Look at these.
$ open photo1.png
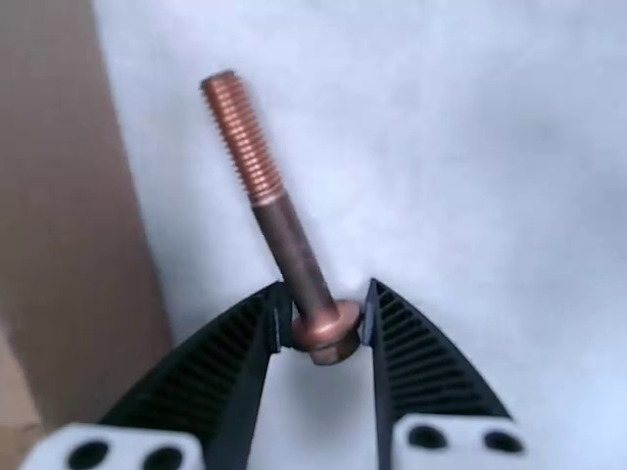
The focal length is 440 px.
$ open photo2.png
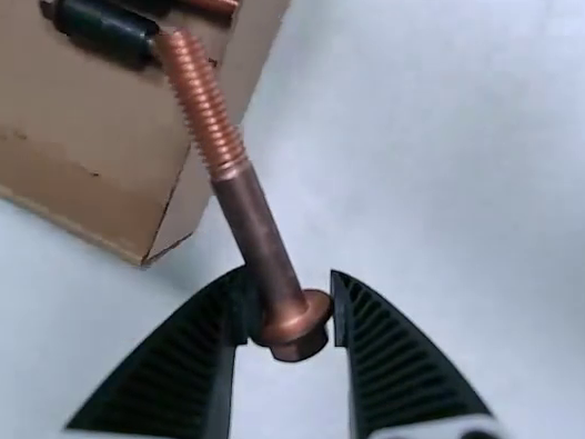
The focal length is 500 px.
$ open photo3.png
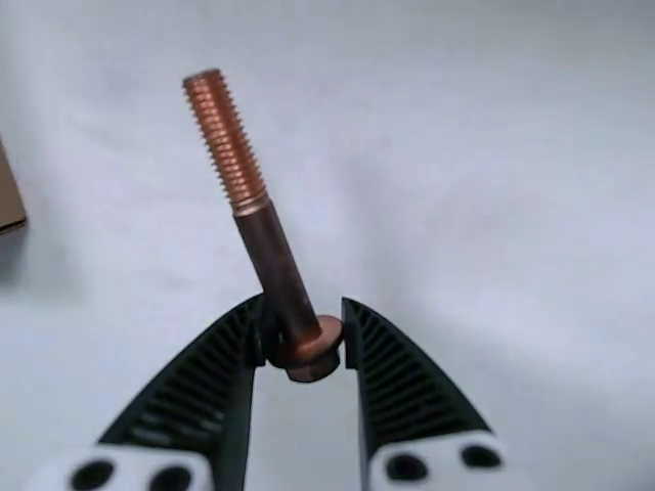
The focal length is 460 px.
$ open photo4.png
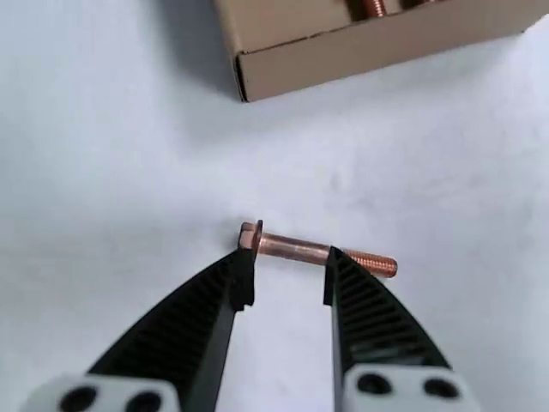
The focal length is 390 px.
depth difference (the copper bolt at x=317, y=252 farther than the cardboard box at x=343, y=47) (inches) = 0.9
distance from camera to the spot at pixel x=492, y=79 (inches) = 7.2
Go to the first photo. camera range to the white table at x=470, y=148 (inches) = 4.6
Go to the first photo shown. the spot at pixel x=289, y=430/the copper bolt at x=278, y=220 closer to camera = copper bolt at x=278, y=220
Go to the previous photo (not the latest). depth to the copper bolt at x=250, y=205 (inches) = 4.1
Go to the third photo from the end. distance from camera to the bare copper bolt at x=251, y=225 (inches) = 4.4
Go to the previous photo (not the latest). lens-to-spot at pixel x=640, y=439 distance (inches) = 5.5
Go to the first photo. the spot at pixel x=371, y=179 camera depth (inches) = 4.8
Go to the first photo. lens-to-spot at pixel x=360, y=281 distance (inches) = 5.3
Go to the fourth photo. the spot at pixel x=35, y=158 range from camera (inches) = 7.0
